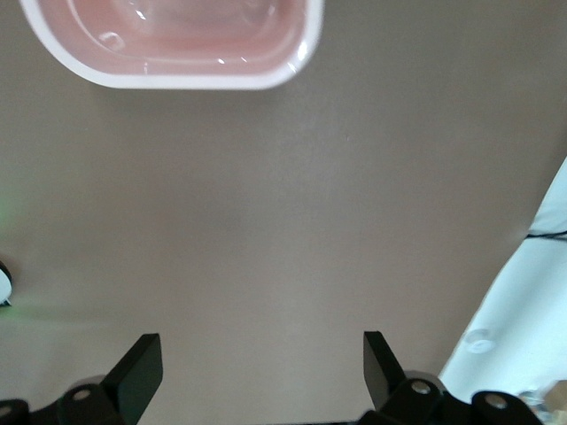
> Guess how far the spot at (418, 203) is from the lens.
573 millimeters.
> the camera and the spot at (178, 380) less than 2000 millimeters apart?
Yes.
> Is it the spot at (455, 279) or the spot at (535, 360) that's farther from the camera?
The spot at (535, 360), I'd say.
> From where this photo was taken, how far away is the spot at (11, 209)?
The camera is 536 millimeters from the spot at (11, 209).
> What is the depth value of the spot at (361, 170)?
Looks like 530 millimeters.
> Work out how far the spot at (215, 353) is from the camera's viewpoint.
That's 799 millimeters.
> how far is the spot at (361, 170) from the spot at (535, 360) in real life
792 millimeters
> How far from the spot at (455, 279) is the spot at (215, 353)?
About 555 millimeters.
